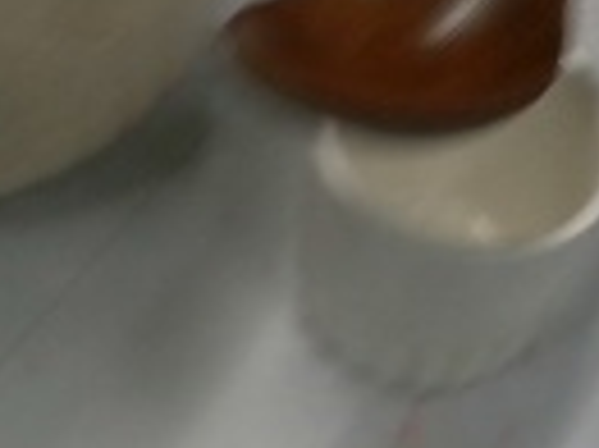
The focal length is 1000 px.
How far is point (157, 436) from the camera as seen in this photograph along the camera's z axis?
9.30 inches

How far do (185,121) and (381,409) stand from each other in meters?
0.103

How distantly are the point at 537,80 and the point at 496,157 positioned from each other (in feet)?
0.111

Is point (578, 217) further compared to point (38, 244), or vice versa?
point (38, 244)

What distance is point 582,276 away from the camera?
26.9 cm

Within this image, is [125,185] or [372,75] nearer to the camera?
[372,75]

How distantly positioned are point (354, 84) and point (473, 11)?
2.6cm

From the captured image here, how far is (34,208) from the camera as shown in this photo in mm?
270

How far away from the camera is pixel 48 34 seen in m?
0.210

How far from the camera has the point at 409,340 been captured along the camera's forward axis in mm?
224

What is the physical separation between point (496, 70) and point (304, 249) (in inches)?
2.54

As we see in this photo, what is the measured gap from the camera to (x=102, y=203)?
0.272 m

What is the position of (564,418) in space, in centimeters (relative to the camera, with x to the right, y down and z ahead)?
(6.5, 4.8, 24.6)

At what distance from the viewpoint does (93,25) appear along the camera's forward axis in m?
0.219

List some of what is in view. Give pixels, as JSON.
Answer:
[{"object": "small white cup", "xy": [464, 221]}]

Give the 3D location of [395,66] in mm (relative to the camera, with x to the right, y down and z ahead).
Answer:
(18, -30, 194)

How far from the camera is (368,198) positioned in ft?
0.637

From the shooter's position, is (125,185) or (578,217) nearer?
(578,217)
